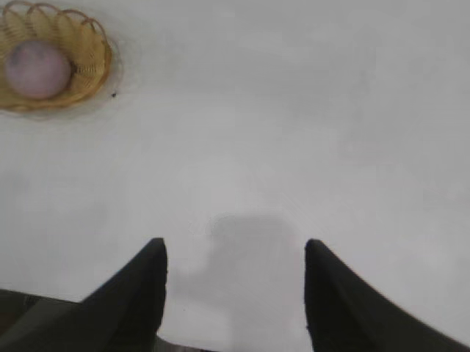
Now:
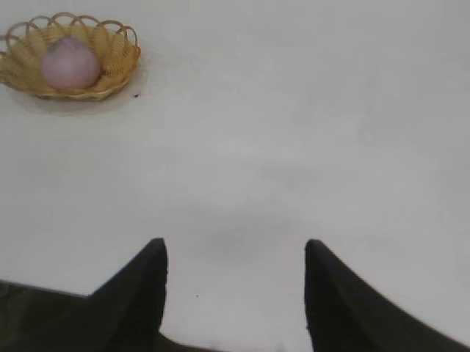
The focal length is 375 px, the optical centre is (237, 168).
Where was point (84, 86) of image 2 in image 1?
[58, 92]
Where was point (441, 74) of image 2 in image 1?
[432, 64]
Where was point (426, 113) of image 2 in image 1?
[406, 117]
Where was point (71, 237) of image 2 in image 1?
[73, 257]
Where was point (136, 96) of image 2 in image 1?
[113, 95]
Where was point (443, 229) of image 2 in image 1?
[398, 247]
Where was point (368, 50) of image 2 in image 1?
[358, 31]
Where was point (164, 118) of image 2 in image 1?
[143, 126]
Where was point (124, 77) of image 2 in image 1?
[98, 81]
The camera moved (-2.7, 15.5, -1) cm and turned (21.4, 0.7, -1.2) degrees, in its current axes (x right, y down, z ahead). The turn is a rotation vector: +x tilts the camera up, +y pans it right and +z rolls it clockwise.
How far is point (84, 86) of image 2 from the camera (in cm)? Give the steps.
Match in image 1: (58, 92)
Lens distortion: small
With the camera's turn undone = (58, 92) rotated by (-21.4, -0.7, 1.2) degrees = (54, 230)
Disparity in y = 230 - 86 = 144 px
Pixels from centre = 230 - 168 = 62 px
Depth = (focal length * move down - pixels from centre * move ahead) / disparity = (375 * 15.5 - 62 * (-1)) / 144 = (5812.5 - (-62)) / 144 = 5874.5 / 144 = 40.8 cm
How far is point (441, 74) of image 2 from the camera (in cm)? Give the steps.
Match in image 1: (432, 64)
Lens distortion: small
With the camera's turn undone = (432, 64) rotated by (-21.4, -0.7, 1.2) degrees = (421, 211)
Disparity in y = 211 - 74 = 137 px
Pixels from centre = 211 - 168 = 43 px
Depth = (focal length * move down - pixels from centre * move ahead) / disparity = (375 * 15.5 - 43 * (-1)) / 137 = (5812.5 - (-43)) / 137 = 5855.5 / 137 = 42.7 cm
